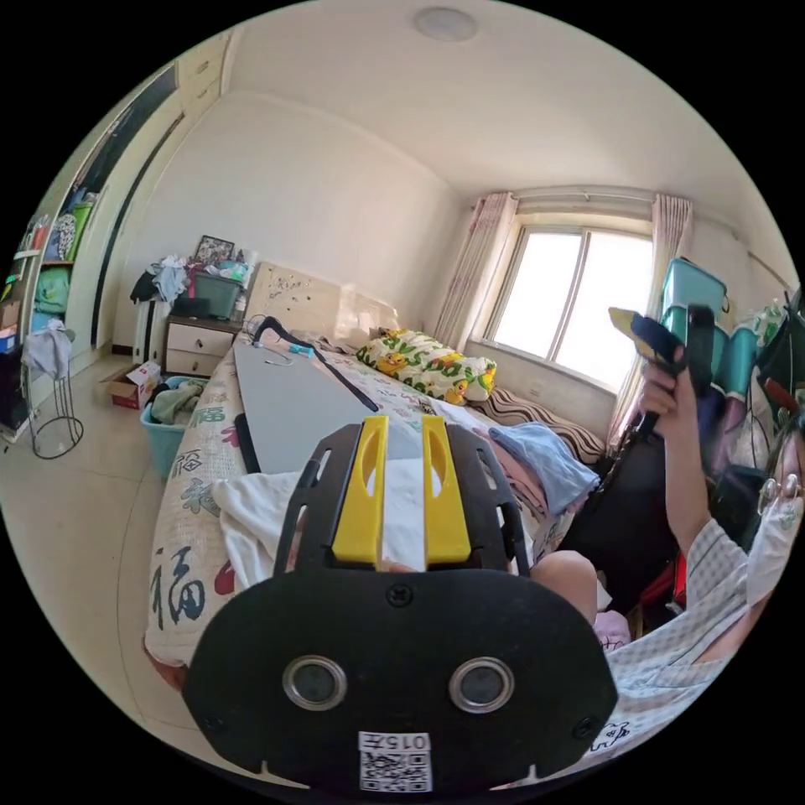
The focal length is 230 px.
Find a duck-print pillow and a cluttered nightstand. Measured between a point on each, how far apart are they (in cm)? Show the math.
Duck-print pillow: at (415, 359), depth: about 198.5 cm
Cluttered nightstand: at (197, 356), depth: about 141.8 cm
Difference in the image plane: about 176.6 cm
Depth difference = 198.5 - 141.8 = 56.7 cm
Straight-line distance = sqrt(difference in the image plane^2 + depth difference^2) = sqrt(176.6^2 + 56.7^2) = 185.5 cm
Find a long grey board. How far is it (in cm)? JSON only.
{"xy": [289, 409], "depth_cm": 69.6}
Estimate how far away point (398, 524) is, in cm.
34.8
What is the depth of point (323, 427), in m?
0.671
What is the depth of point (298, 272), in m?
2.123
